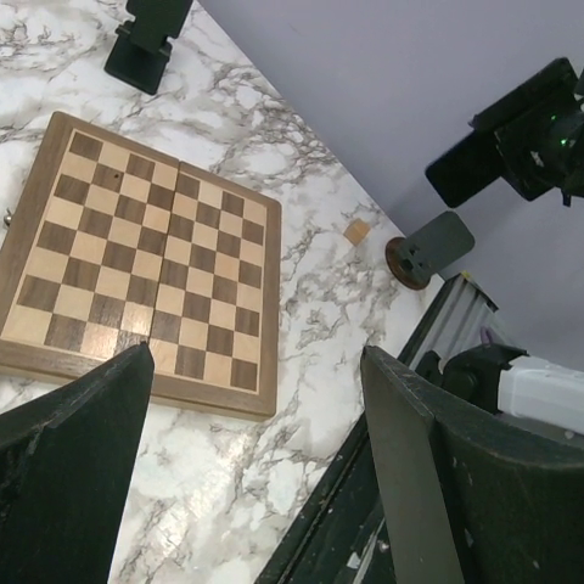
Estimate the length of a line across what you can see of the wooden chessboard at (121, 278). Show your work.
Physical size: about 28.5 cm
Endpoints: (7, 235), (276, 336)
Size in pixels = sqrt((276 - 7)^2 + (336 - 235)^2) = 287 px
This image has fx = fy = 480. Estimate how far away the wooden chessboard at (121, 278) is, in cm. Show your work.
Distance = focal length * physical size / size in pixels = 480 * 28.5 / 287 = 47.7 cm
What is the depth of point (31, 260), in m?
0.430
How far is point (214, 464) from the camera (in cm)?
46.3
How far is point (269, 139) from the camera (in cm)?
72.1
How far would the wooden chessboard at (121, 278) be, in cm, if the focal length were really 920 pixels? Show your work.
Distance = focal length * physical size / size in pixels = 920 * 28.5 / 287 = 91.4 cm
